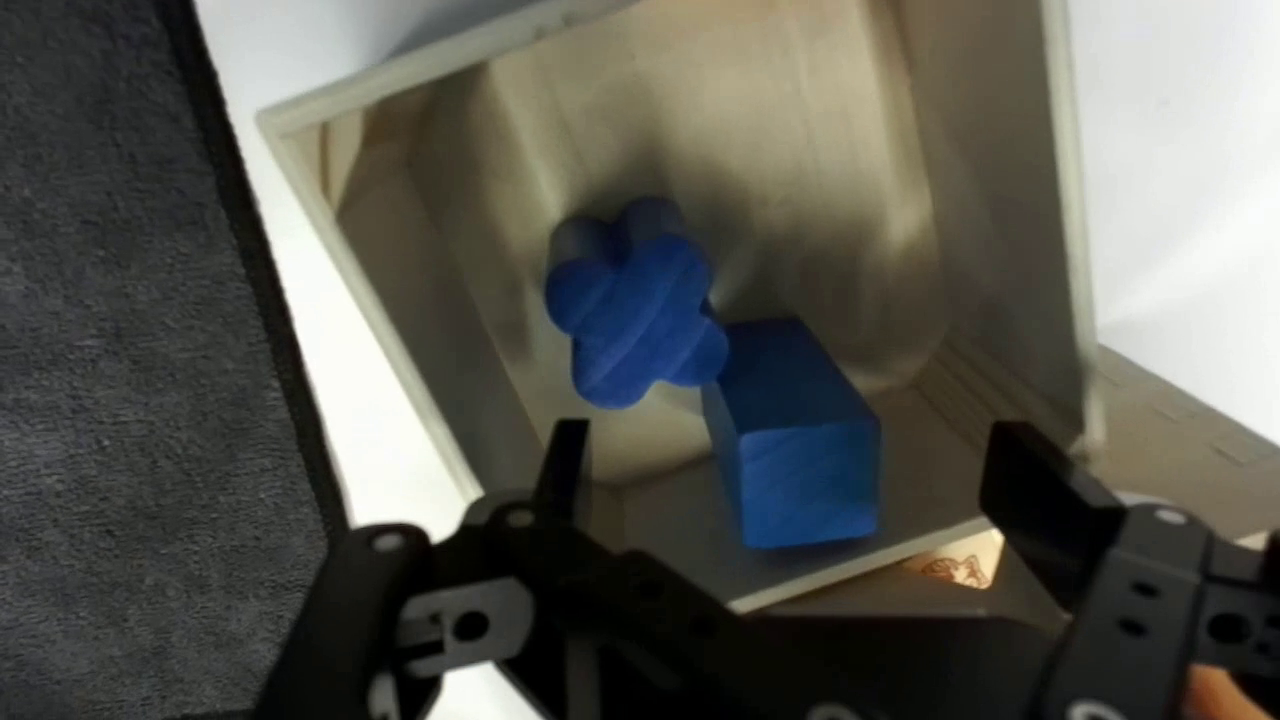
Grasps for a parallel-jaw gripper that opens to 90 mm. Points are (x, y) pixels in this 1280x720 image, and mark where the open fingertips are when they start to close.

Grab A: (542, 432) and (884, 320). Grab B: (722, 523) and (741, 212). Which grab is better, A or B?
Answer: A

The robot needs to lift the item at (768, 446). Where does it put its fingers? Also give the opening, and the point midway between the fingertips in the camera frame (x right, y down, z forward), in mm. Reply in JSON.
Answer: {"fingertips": [[516, 344], [871, 384]], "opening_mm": 88, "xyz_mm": [13, 1, 176]}

